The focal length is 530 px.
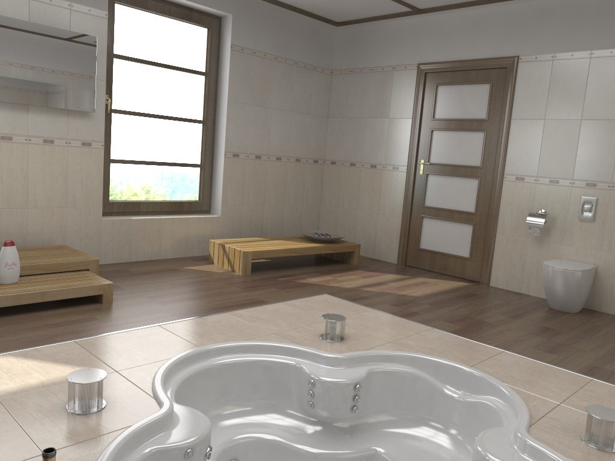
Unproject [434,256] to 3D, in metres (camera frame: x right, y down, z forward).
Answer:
(1.32, 0.27, 5.52)

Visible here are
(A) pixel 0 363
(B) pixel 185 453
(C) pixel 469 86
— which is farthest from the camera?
(C) pixel 469 86

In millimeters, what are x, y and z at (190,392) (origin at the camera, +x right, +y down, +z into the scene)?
(-595, 824, 2711)

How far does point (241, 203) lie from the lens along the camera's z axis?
5.71m

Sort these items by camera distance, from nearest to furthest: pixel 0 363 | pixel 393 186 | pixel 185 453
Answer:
1. pixel 185 453
2. pixel 0 363
3. pixel 393 186

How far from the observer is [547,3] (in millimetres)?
4627

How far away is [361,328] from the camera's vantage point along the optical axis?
3465mm

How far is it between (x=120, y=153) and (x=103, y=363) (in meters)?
2.73

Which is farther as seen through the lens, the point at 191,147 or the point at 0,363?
the point at 191,147

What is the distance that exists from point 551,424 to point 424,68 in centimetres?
404

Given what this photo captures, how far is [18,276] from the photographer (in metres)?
3.38

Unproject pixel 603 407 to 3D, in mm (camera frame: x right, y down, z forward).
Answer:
(1245, 744, 2242)

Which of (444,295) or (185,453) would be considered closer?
(185,453)

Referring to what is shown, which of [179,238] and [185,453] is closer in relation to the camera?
[185,453]

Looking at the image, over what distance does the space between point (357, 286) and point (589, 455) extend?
265cm

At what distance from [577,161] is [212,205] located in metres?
3.48

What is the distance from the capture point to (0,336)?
284 cm

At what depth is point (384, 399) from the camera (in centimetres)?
298

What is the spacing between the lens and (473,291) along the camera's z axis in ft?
15.8

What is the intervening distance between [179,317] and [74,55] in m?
2.32

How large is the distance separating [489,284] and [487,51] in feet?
7.22

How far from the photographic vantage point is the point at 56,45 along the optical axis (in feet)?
13.4

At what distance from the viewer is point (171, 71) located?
201 inches
